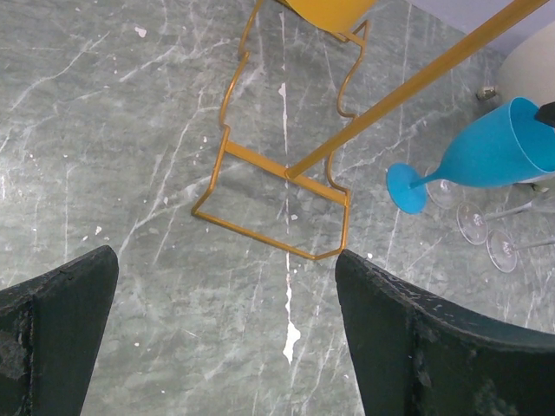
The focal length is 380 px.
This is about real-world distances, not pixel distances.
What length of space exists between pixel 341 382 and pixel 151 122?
0.326 metres

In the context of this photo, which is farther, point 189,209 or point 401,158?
point 401,158

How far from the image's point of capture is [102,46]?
35.7 centimetres

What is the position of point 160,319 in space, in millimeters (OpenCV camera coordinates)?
(-100, 96, 312)

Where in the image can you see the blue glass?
[494, 152]

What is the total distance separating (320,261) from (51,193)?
275 millimetres

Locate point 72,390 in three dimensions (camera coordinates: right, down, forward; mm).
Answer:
(-61, 54, 105)

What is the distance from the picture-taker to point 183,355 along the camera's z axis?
0.314 meters

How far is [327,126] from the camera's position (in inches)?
19.28

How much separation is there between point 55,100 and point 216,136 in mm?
156

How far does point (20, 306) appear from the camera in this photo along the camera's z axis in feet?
0.264

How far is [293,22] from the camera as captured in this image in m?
0.516

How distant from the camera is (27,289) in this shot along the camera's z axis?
0.298ft

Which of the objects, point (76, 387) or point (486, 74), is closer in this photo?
point (76, 387)

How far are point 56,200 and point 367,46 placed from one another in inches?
19.53

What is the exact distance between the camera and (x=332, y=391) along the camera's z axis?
0.381m

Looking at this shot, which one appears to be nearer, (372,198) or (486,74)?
(372,198)

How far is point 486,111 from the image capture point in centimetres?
71.6
